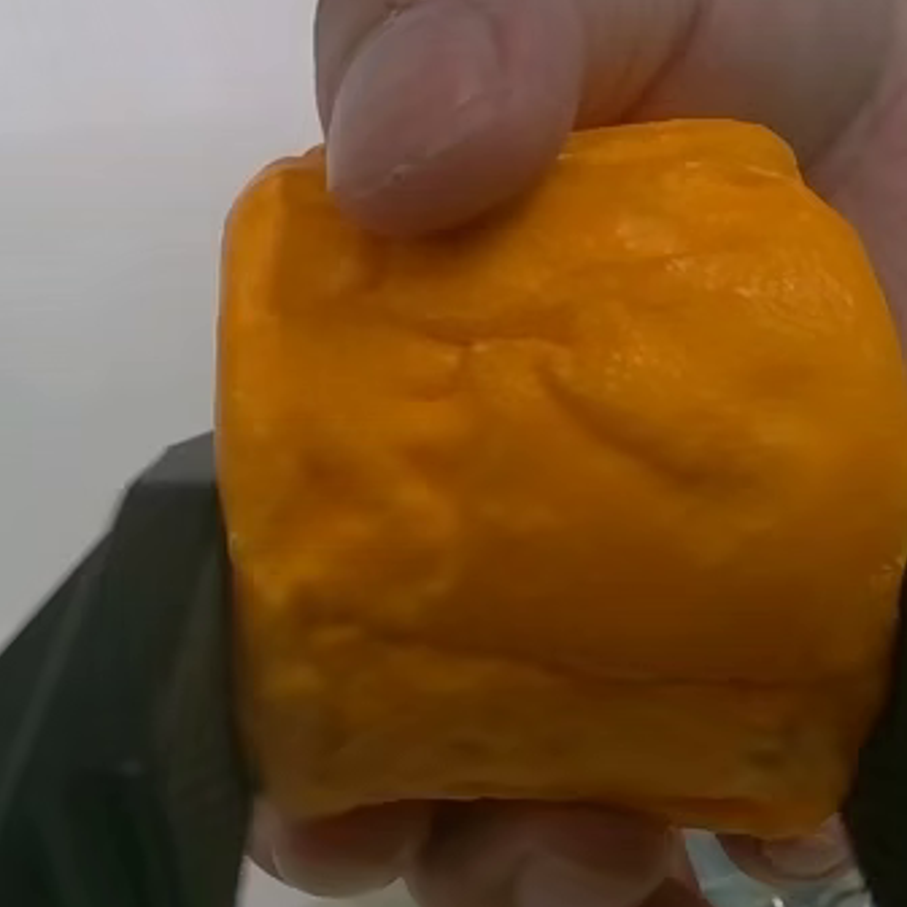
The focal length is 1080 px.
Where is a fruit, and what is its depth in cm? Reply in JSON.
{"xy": [568, 476], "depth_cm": 7.1}
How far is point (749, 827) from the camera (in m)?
0.087
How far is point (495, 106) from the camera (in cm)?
7.4
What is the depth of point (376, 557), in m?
0.072
